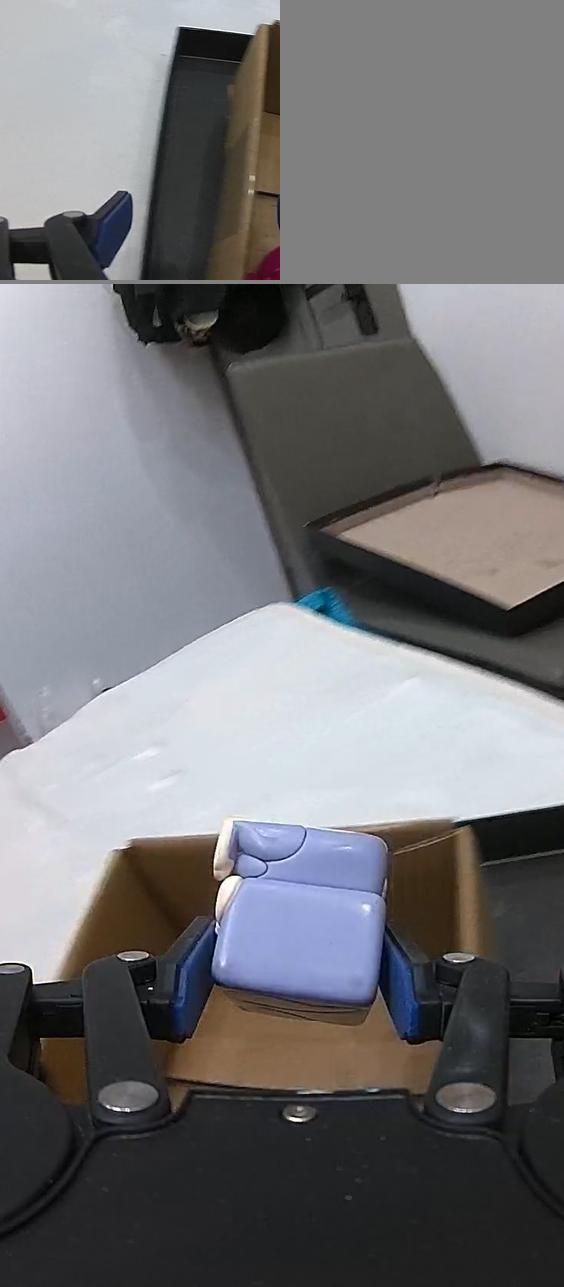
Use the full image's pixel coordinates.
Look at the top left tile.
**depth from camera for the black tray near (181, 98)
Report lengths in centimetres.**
29.3

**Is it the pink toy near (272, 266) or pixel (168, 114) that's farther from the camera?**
pixel (168, 114)

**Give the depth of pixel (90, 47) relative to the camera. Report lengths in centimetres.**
33.3

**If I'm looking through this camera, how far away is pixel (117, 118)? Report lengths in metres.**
0.295

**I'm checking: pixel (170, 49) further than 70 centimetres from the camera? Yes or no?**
No.

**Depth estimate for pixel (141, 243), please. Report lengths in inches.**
9.6

